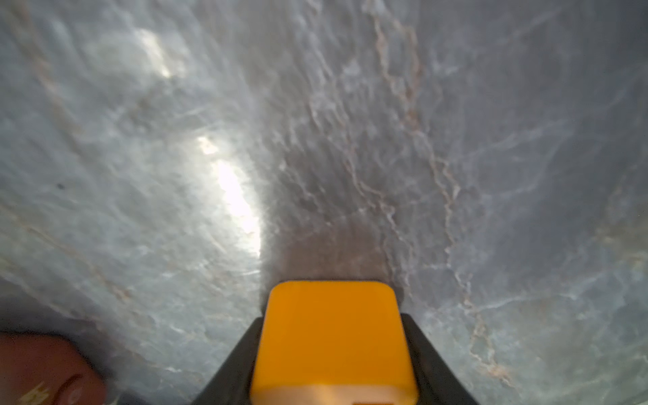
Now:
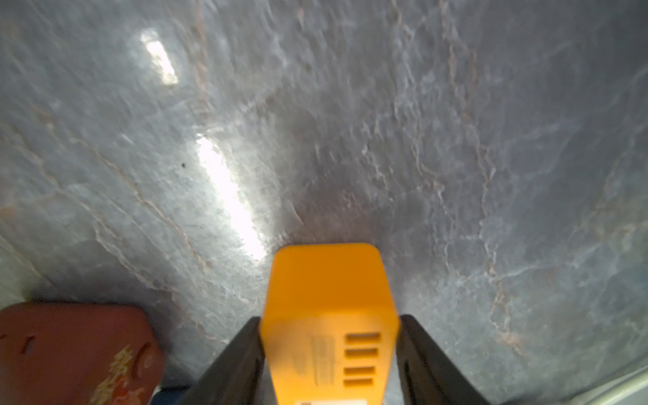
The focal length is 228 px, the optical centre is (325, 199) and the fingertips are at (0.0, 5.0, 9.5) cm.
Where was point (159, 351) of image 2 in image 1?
[98, 379]
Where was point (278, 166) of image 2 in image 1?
[177, 185]
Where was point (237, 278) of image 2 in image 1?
[164, 308]
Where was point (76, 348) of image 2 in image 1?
out of view
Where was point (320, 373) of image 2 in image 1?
out of view
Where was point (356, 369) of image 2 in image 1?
out of view
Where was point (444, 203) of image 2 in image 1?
[396, 228]
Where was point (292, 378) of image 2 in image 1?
out of view
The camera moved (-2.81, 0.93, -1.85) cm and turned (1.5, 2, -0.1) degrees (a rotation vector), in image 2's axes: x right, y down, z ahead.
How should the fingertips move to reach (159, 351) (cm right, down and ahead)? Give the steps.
Match in image 1: (98, 379)
Lens distortion: small
With the camera's turn undone = (98, 379) rotated by (-1.5, -2, 0.1) degrees = (76, 395)
Parallax in x = 76 - 159 = -83 px
Pixels from centre = 76 - 325 = -249 px
Depth = (focal length × move right - pixels from centre × move ahead) / parallax = (228 × (-2.81) - (-249) × (-1.85)) / (-83) = (-640.68 - 460.65) / (-83) = -1101.33 / (-83) = 13.3 cm
Right of the camera ≈ -9.8 cm
Down from the camera ≈ 8.3 cm
From the fingertips = (right, down, depth) - fingertips = (-9.8, 8.3, 13.3) - (0.0, 5.0, 9.5) = (-9.8, 3.3, 3.8) cm
Would the fingertips close on that exact spot? no
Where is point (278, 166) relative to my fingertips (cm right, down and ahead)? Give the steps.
Match in image 1: (177, 185)
Lens distortion: small
With the camera's turn undone = (177, 185) rotated by (-1.5, -2, 0.1) degrees = (166, 190)
Parallax in x = 166 - 278 = -112 px
Pixels from centre = 166 - 325 = -159 px
Depth = (focal length × move right - pixels from centre × move ahead) / parallax = (228 × (-2.81) - (-159) × (-1.85)) / (-112) = (-640.68 - 294.15) / (-112) = -934.83 / (-112) = 8.3 cm
Right of the camera = (x - centre x) × depth / focal length = (278 - 325) × 8.3 / 228 = -1.7 cm
Down from the camera = (y - centre y) × depth / focal length = (166 - 199) × 8.3 / 228 = -1.2 cm
From the fingertips = (right, down, depth) - fingertips = (-1.7, -1.2, 8.3) - (0.0, 5.0, 9.5) = (-1.7, -6.2, -1.2) cm
Would the fingertips close on that exact spot? no
